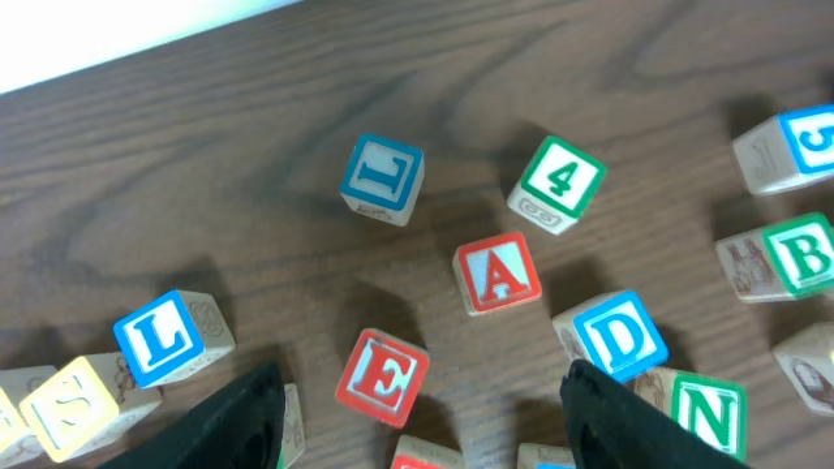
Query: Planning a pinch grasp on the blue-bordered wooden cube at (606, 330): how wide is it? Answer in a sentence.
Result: To fit around the blue-bordered wooden cube at (606, 330), the fingers should spread 0.037 m.
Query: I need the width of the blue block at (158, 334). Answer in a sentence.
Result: Side to side, the width of the blue block at (158, 334) is about 0.030 m.
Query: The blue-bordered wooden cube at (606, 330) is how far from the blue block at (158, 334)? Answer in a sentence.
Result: Measured in 3D, the distance from the blue block at (158, 334) to the blue-bordered wooden cube at (606, 330) is 0.184 m.
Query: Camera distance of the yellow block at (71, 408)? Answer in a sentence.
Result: The range from the camera to the yellow block at (71, 408) is 0.167 m.
